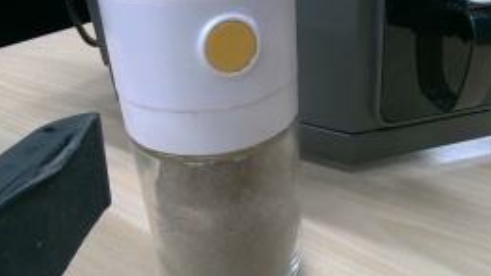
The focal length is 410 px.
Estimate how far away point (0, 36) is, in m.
0.80
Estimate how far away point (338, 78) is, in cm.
21.3
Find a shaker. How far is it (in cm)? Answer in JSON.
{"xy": [197, 12], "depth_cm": 9.9}
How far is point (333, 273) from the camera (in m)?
0.17
